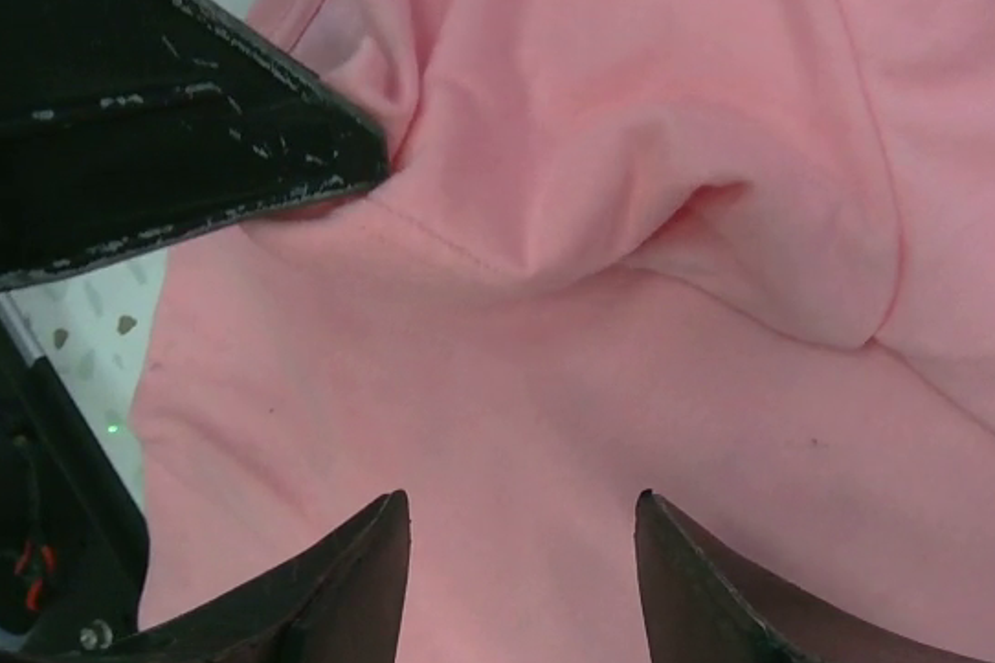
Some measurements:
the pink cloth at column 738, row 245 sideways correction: 2.0 inches right
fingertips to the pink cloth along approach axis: 2.4 inches
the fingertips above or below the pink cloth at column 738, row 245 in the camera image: below
